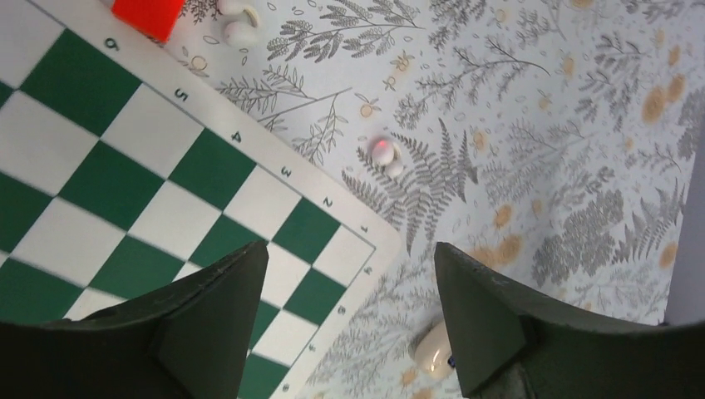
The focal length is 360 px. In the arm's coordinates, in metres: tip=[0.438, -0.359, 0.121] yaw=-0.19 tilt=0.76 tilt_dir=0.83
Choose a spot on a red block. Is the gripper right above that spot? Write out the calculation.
Red block: pixel (150, 16)
Spot straight below the gripper: (282, 199)
Error right in the picture ≈ -0.065 m
Error up in the picture ≈ 0.101 m
Picture right, in the arm's axes = (cos(yaw), sin(yaw)) = (cos(-0.19), sin(-0.19)) = (0.982, -0.189)
Picture up, in the arm's axes = (-sin(yaw), cos(yaw)) = (0.189, 0.982)
Move = error right × picture right + error up × picture up = -0.065 × (0.982, -0.189) + 0.101 × (0.189, 0.982) = (-0.045, 0.111) m
Goal = tip + move = (0.438, -0.359) + (-0.045, 0.111) = (0.393, -0.248) m
Distance to move = √((-0.045)² + 0.111²) = 0.120 m
Lined up (within 0.02 m)? 0.120 ≥ 0.02, so no
